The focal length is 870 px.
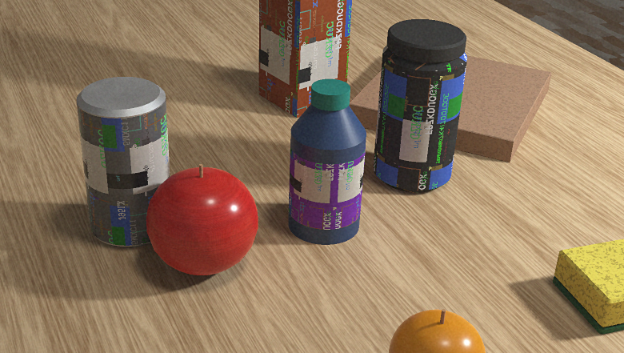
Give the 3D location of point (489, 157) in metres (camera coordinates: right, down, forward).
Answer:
(0.171, -0.019, 0.844)

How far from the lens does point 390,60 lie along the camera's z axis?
0.733 metres

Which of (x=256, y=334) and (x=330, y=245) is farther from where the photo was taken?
(x=330, y=245)

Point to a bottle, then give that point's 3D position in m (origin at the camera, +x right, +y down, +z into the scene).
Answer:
(326, 167), at (0.011, -0.007, 0.672)

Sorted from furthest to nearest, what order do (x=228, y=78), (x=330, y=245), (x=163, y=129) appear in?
(x=228, y=78)
(x=330, y=245)
(x=163, y=129)

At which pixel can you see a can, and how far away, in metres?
[122,155], 0.648 metres

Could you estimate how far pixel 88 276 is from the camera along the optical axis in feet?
2.171

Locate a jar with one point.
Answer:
(419, 104)

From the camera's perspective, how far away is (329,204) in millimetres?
689

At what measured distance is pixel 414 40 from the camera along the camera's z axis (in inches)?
28.40

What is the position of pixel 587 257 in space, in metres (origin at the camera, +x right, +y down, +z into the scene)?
(0.206, 0.061, 0.653)

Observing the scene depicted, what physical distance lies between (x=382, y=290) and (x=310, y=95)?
29.8 cm

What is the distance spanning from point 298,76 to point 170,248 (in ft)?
0.996

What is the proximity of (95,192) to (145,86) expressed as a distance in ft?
0.294

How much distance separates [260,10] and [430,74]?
0.814ft

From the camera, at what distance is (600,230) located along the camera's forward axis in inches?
29.19

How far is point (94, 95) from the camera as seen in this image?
652mm

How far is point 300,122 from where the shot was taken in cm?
68.0

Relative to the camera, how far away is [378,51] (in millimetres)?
1066

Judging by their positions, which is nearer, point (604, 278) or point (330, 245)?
point (604, 278)
